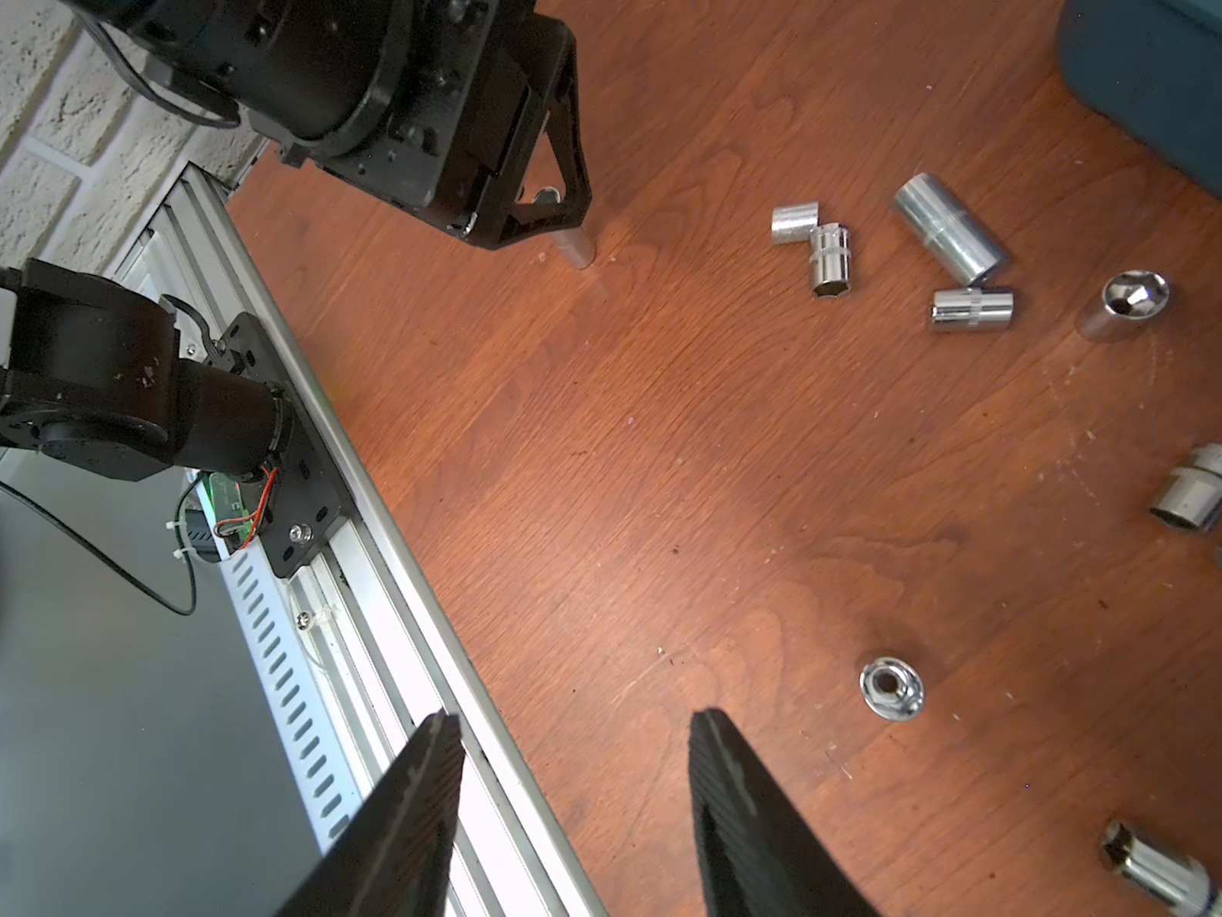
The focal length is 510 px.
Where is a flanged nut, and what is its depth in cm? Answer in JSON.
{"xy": [894, 695], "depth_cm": 18.0}
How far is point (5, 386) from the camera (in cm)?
22.3
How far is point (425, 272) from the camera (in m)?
0.34
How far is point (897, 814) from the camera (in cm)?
18.7
